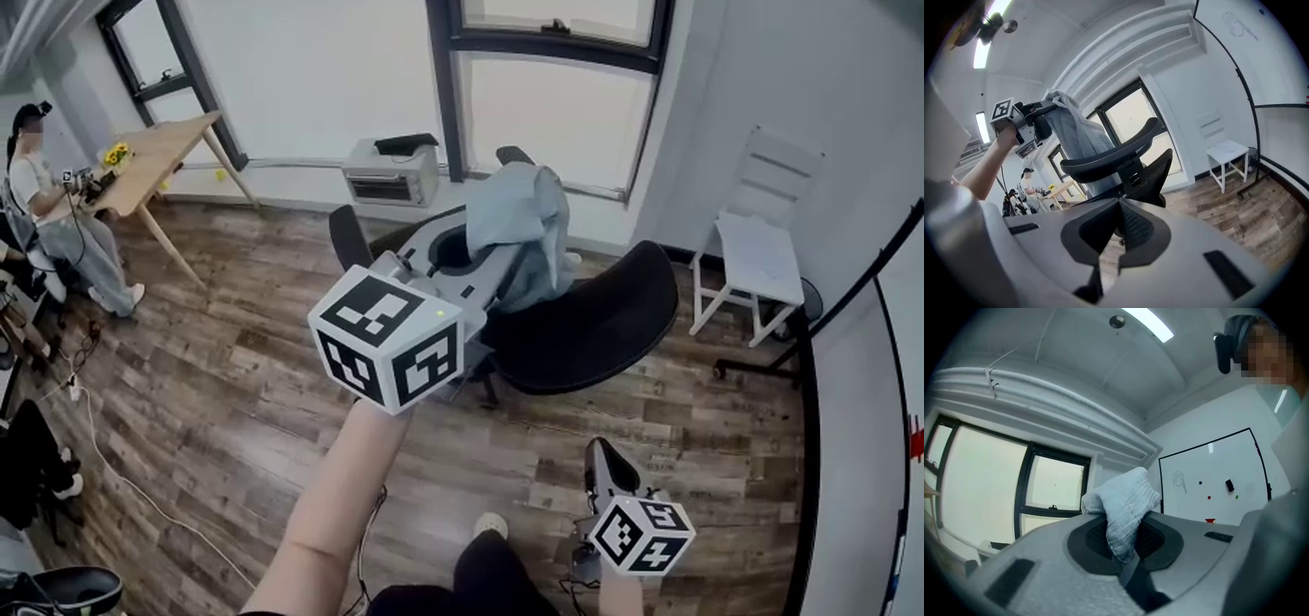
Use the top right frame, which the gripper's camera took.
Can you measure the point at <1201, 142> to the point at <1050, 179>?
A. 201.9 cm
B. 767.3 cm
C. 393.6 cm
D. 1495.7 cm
C
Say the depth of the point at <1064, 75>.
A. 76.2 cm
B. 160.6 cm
A
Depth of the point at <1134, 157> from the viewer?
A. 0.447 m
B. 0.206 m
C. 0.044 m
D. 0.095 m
B
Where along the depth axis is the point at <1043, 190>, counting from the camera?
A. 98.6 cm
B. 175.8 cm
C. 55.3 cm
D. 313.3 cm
B
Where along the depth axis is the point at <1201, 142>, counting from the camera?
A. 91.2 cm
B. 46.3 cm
A
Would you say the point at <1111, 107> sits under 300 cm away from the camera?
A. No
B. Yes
B
